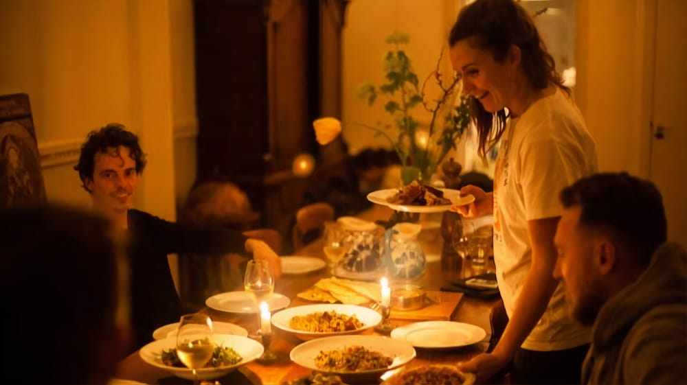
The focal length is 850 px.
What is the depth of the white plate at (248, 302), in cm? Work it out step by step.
Edges: (205, 302), (290, 302)
Physical span ≈ 24.5 cm
Span in the image = 290 - 205 = 85 px
Depth = focal length * physical span / span in the image = 850 * 24.5 / 85 = 245.0 cm
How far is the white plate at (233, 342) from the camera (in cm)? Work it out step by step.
Edges: (140, 358), (263, 350)
Physical span ≈ 28.5 cm
Span in the image = sqrt((263 - 140)^2 + (358 - 350)^2) = 123 px
Depth = focal length * physical span / span in the image = 850 * 28.5 / 123 = 197.0 cm
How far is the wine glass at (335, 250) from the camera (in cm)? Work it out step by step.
Edges: (333, 221), (333, 273)
Physical span ≈ 16.7 cm
Span in the image = 273 - 221 = 52 px
Depth = focal length * physical span / span in the image = 850 * 16.7 / 52 = 273.0 cm
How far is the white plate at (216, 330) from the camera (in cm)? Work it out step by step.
Edges: (152, 334), (247, 330)
Physical span ≈ 24.1 cm
Span in the image = sqrt((247 - 152)^2 + (334 - 330)^2) = 95 px
Depth = focal length * physical span / span in the image = 850 * 24.1 / 95 = 215.6 cm
